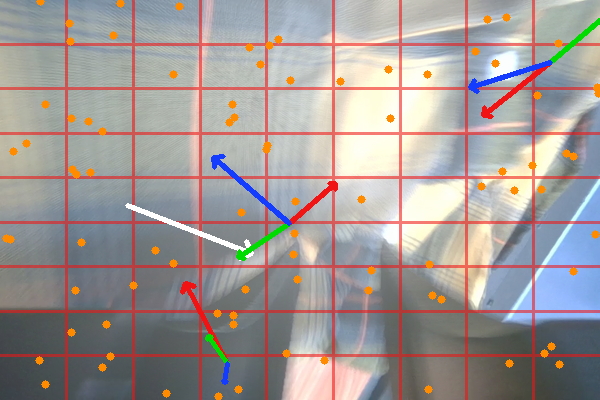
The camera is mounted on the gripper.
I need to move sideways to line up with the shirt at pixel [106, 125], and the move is 7.5cm to the left.
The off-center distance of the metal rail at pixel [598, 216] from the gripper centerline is 25.2cm to the right.
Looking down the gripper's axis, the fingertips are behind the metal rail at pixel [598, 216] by 13.5cm.
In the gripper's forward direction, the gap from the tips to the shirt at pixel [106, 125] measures 1.1cm.
